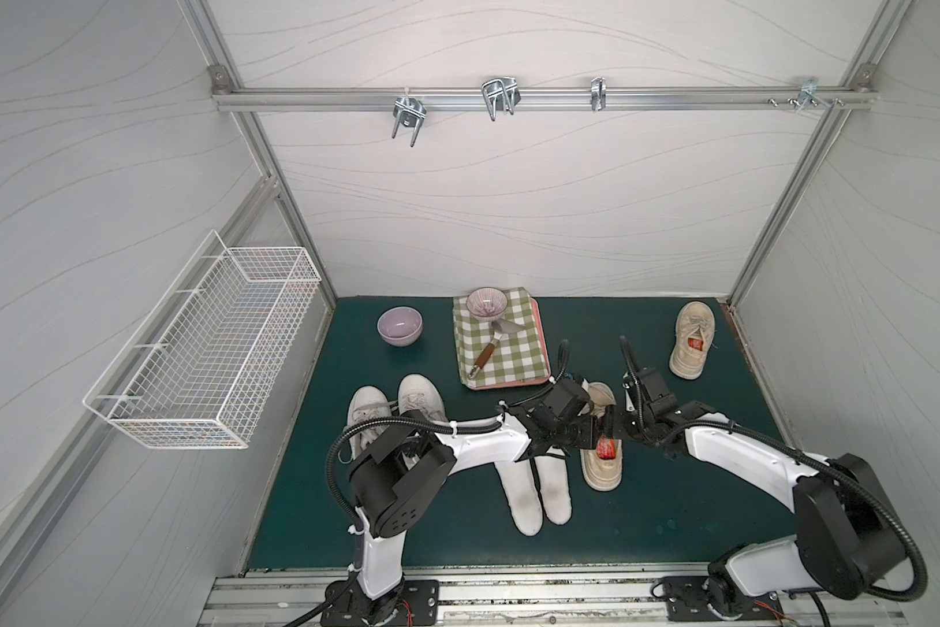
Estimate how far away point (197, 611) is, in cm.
74.3
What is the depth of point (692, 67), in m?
0.806
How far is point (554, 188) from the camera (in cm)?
100.8
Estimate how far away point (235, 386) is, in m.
0.579
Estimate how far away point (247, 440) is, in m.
0.605
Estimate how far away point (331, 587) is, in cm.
76.2
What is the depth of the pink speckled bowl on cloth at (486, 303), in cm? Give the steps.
Edge pixels: (464, 303), (507, 303)
True size: about 11.9 cm
Size in pixels = 507 - 464 = 43 px
Focal length: about 420 px
Depth = focal length * true size / size in pixels = 420 * 11.9 / 43 = 116.2 cm
